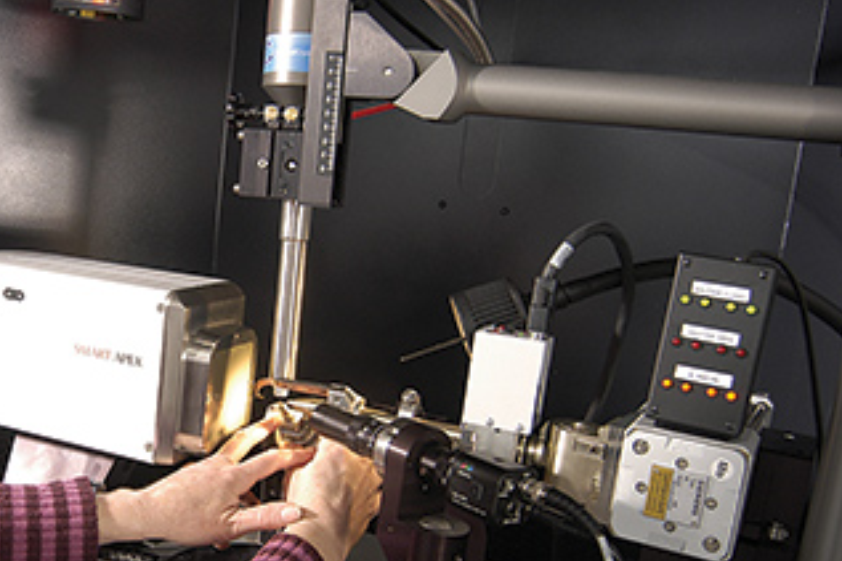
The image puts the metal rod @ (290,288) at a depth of 4.2 ft.
